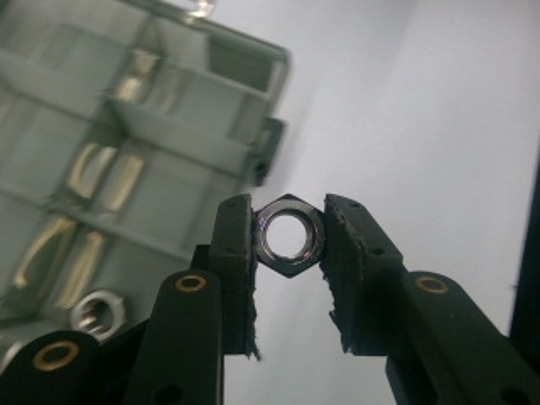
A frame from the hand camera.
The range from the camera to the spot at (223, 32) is 15.8 cm.
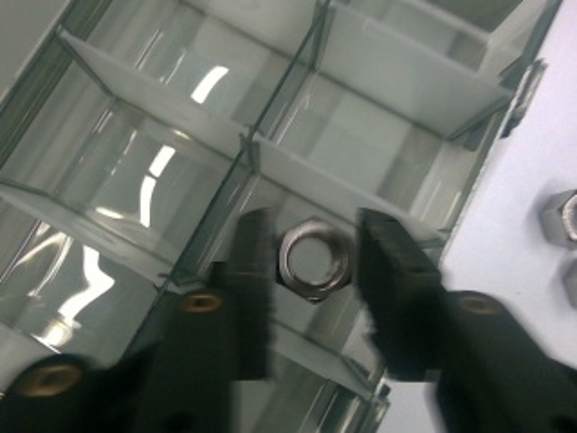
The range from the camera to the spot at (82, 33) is 11.6 cm.
